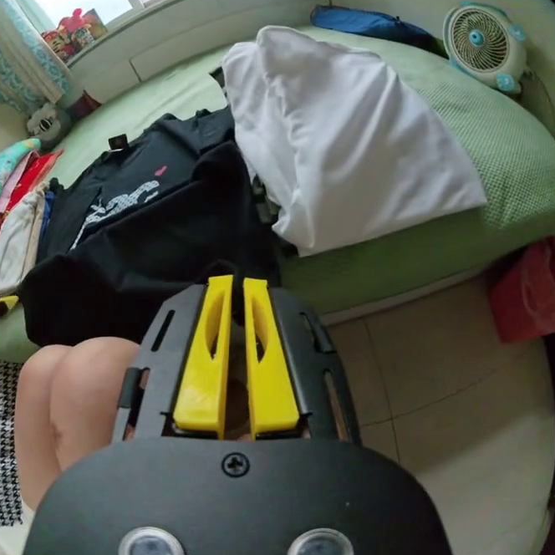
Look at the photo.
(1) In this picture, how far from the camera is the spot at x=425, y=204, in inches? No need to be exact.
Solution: It's 11in away.
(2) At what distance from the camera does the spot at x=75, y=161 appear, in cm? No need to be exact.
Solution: Around 77cm.
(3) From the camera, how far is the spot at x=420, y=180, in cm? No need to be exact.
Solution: The depth is 28cm.
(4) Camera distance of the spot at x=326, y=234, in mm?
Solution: 263mm.
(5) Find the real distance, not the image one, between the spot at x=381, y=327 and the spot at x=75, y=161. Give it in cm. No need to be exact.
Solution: The distance is about 154cm.
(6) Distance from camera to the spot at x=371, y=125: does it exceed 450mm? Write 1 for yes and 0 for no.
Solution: 0
